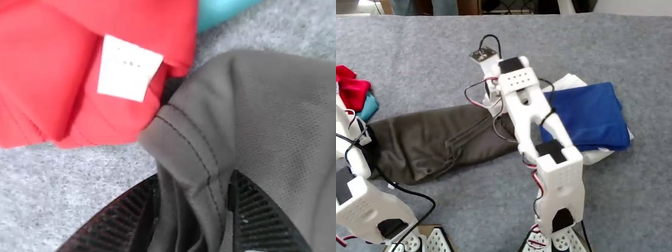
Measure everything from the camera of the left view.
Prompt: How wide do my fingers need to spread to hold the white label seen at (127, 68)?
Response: Looks like 1.6 cm.

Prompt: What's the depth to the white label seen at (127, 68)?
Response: 8.3 cm, roughly.

